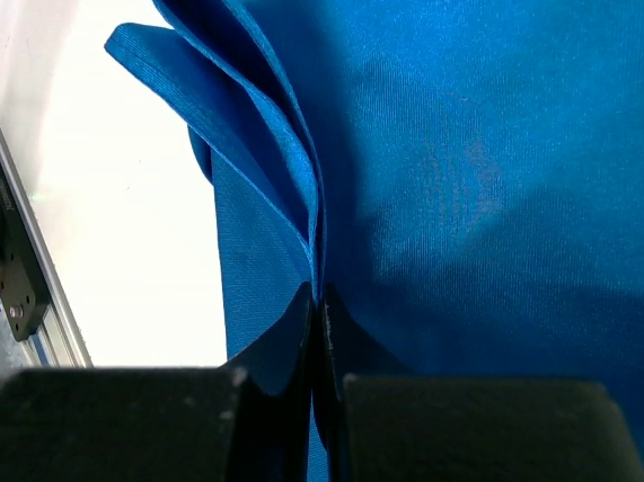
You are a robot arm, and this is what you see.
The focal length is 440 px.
Camera-to-pixel (514, 293) range?
0.111 metres

Determine the additional camera distance of pixel (43, 210) over pixel (608, 207).
0.219 metres

How far back from the lens is pixel (143, 34)?
0.134 metres

Give me the range from the camera to pixel (388, 321).
0.133 metres

i need the depth for pixel (279, 328)
0.102 metres

Please compute the straight-line distance between pixel (514, 293) and pixel (388, 321).
0.038 metres

Let me check the distance from pixel (608, 207) to pixel (143, 34).
0.136 metres

Is pixel (263, 146) in excess of 0.1 metres from the lens? Return a boolean.
true

